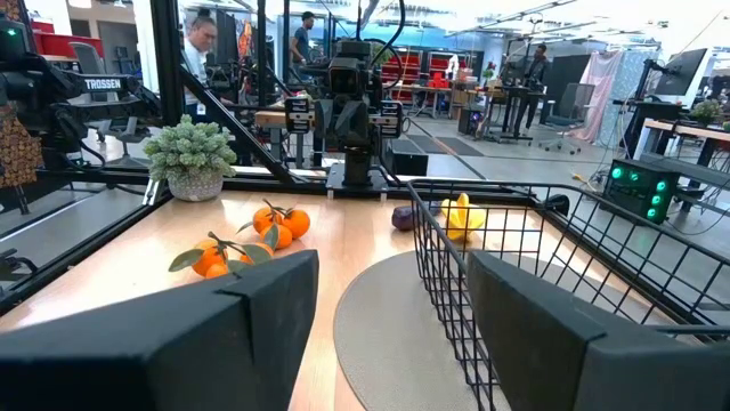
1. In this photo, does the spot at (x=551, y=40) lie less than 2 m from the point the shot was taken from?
no
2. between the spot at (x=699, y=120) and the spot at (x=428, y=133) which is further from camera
The spot at (x=428, y=133) is the farther one.
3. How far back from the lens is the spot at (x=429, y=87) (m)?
Its depth is about 4.90 m.
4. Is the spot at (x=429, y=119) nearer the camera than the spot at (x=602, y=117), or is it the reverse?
the spot at (x=602, y=117)
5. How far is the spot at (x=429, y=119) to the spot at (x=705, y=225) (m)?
Around 3.24 m.
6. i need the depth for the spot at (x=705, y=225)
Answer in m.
3.05 m.
